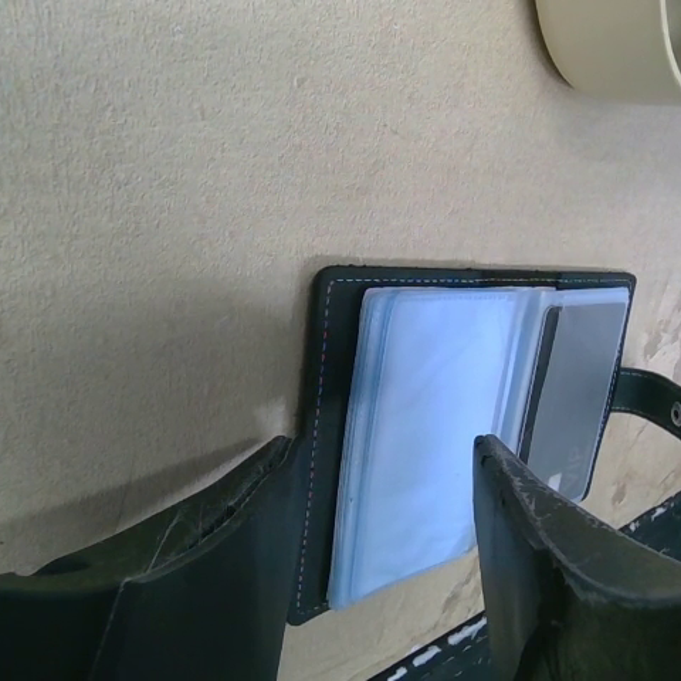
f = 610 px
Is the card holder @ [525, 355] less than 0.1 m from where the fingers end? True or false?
true

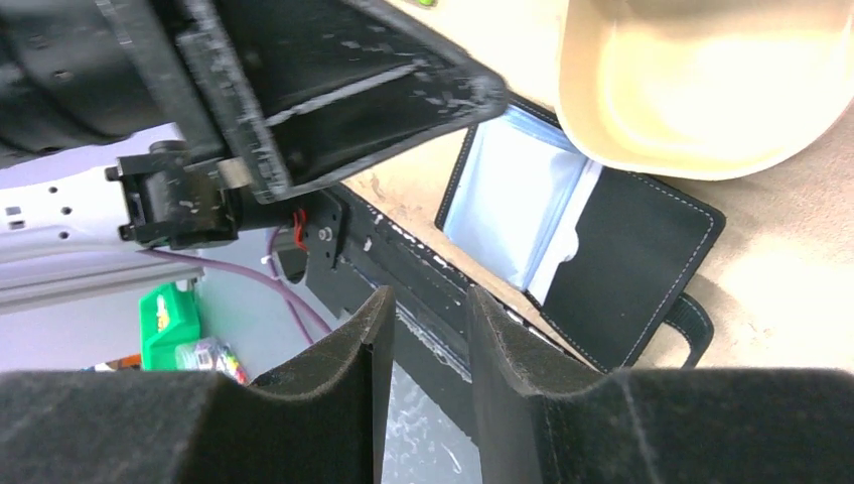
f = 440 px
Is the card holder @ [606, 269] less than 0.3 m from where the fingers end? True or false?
true

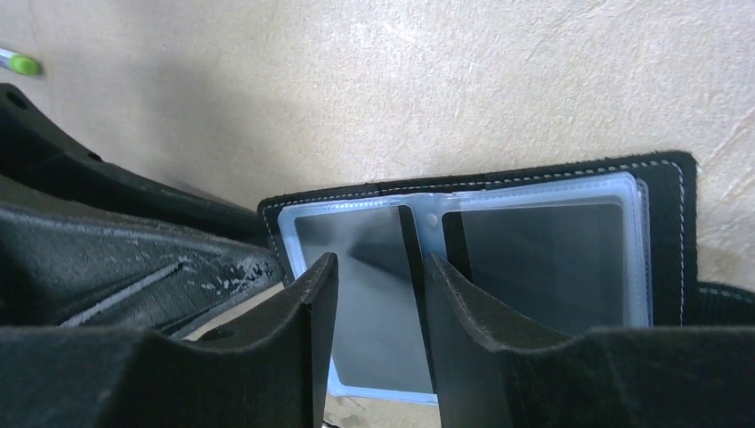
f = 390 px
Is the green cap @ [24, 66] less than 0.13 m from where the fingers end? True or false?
false

